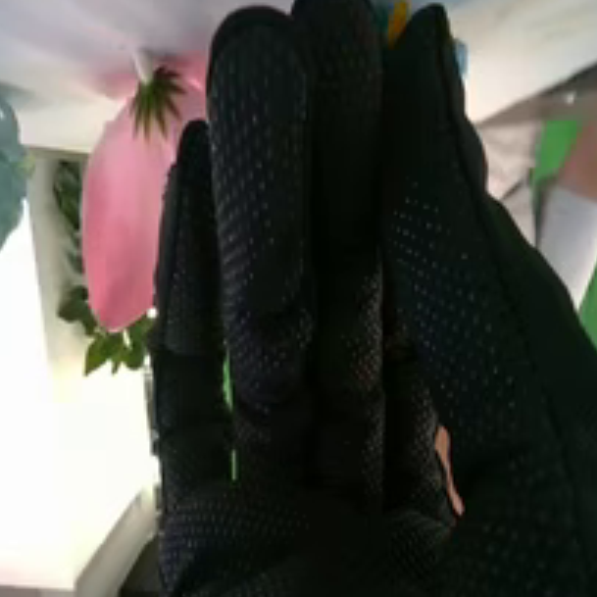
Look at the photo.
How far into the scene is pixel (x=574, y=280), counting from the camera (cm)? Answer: 61.6 cm from the camera.
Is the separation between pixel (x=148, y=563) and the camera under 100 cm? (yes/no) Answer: No
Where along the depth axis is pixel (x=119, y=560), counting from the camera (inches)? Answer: Somewhere near 114.5 in.
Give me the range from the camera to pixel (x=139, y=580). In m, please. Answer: Approximately 2.904 m.
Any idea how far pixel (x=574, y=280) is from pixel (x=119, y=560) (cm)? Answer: Around 338.6 cm.
